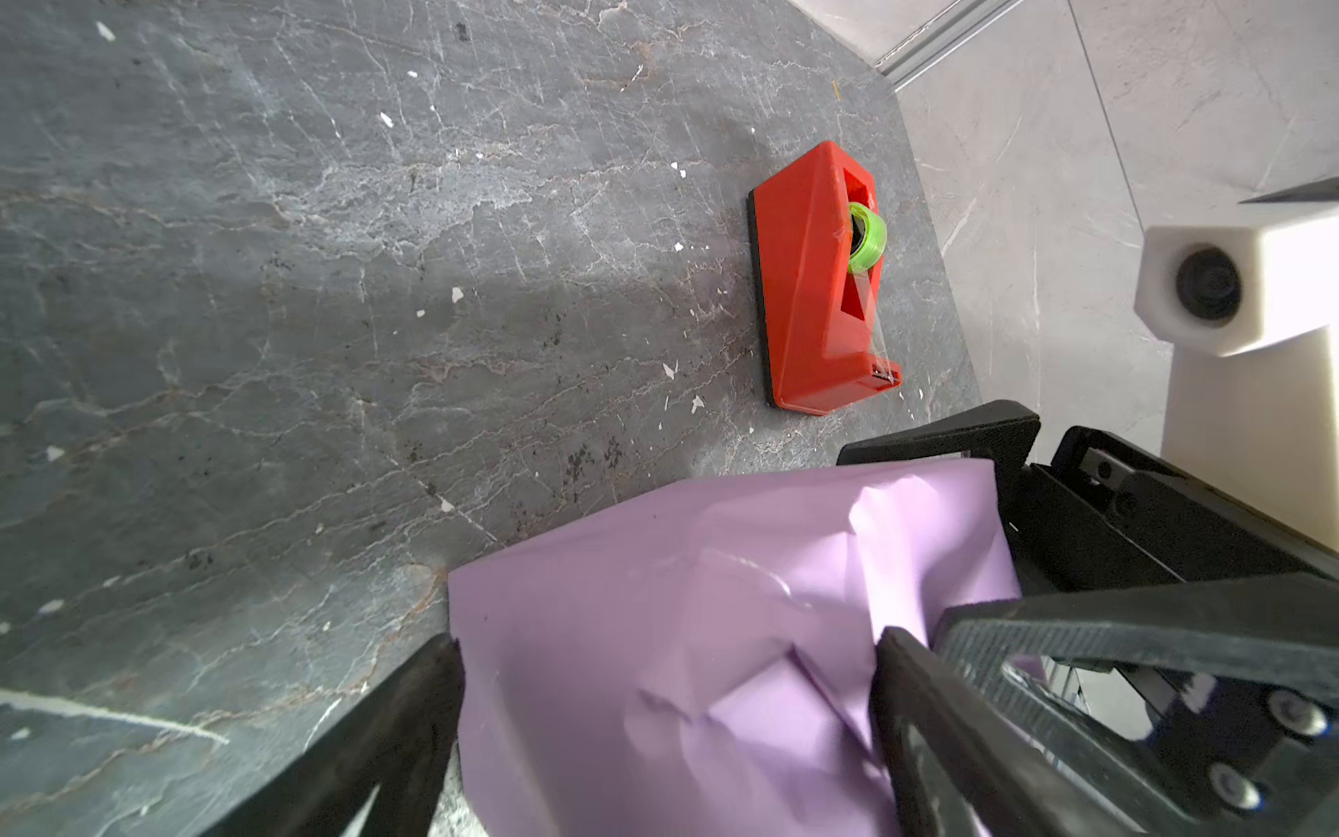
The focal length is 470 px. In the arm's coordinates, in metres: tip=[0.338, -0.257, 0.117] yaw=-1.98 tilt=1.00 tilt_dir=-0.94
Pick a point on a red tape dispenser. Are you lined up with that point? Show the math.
Red tape dispenser: pixel (811, 290)
Spot straight below the gripper: (663, 667)
Gap right in the image ~ 0.161 m
Gap up in the image ~ 0.171 m
Image right, in the arm's axes = (cos(yaw), sin(yaw)) = (cos(-1.98), sin(-1.98)) = (-0.398, -0.917)
Image up, in the arm's axes = (-sin(yaw), cos(yaw)) = (0.917, -0.398)
Move = gap right * image right + gap up * image up = 0.161 * (-0.398, -0.917) + 0.171 * (0.917, -0.398) = (0.093, -0.216) m
Target = tip + move = (0.338, -0.257) + (0.093, -0.216) = (0.431, -0.473) m
Distance to move = sqrt(0.093**2 + (-0.216)**2) = 0.235 m
Lined up (within 0.02 m)? 0.235 >= 0.02, so no
